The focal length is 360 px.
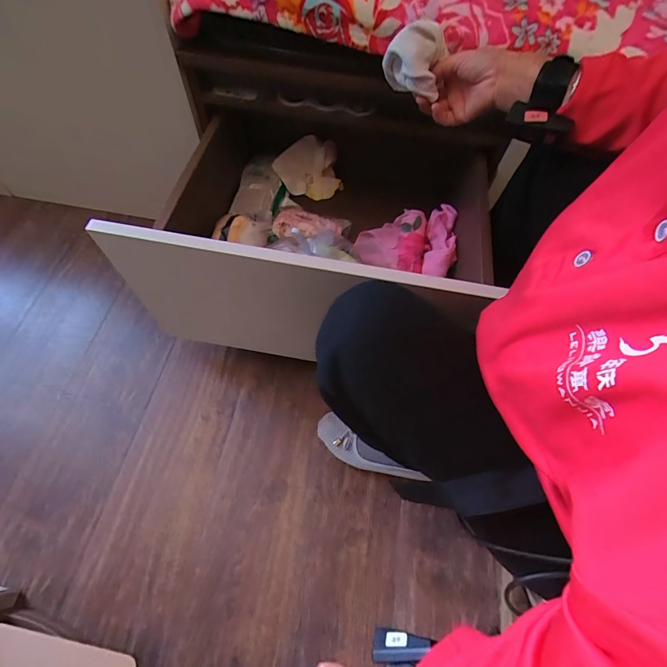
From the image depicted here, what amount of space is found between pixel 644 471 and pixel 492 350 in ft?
0.50

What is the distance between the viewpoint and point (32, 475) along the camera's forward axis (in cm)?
63.9

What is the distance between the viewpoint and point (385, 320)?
346 millimetres

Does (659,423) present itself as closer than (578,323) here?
Yes

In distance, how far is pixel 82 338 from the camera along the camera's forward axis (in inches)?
30.04

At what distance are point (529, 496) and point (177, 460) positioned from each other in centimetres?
58.8

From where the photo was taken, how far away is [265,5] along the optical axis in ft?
1.74

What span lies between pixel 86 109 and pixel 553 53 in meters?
0.86

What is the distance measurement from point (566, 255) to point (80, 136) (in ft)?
3.38

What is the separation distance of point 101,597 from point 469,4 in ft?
3.34

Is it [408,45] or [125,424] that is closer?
[408,45]

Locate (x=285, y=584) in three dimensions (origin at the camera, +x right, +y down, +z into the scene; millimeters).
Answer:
(-78, 411, 582)

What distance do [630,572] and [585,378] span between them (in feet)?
0.29

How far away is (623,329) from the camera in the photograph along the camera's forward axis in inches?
7.73

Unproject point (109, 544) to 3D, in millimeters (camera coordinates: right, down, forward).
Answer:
(-374, 352, 593)

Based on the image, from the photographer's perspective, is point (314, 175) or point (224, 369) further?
point (314, 175)

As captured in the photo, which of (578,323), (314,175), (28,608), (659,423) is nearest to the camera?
(659,423)

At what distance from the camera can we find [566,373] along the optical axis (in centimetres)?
20.5

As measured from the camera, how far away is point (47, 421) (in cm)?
68.4

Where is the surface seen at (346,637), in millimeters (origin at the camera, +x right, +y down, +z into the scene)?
(20, 467, 547)

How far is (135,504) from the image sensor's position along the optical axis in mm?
620

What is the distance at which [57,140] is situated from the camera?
2.760ft

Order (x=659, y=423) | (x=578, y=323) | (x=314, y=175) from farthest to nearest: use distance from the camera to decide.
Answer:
(x=314, y=175) → (x=578, y=323) → (x=659, y=423)
